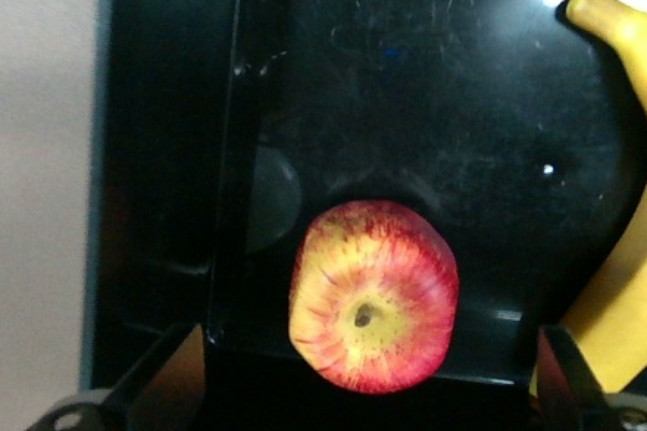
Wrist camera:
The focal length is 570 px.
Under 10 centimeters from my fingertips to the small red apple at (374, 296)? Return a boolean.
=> True
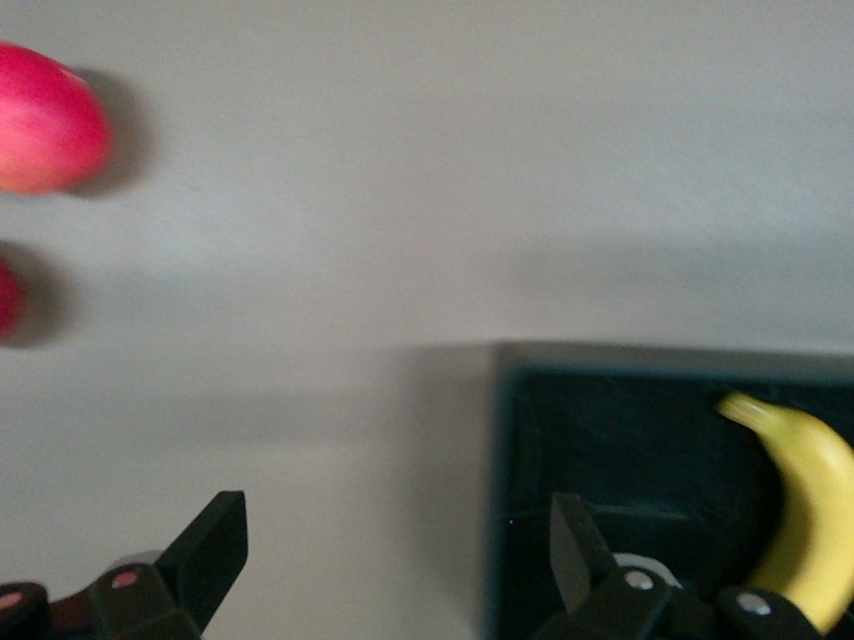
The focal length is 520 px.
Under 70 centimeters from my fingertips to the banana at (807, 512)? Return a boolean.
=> True
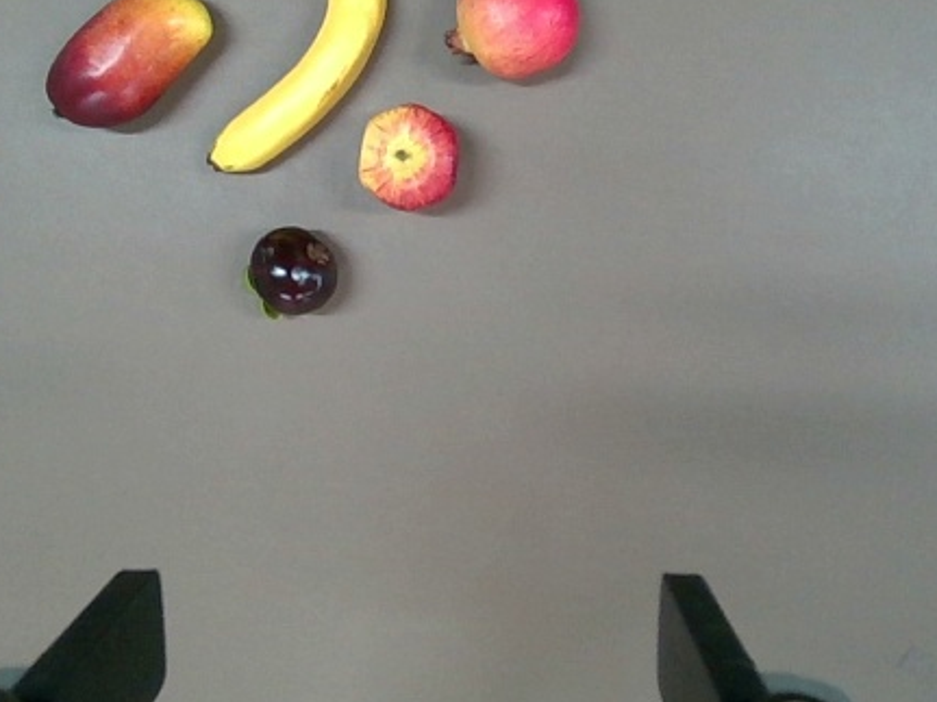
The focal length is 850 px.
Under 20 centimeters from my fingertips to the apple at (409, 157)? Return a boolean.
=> False
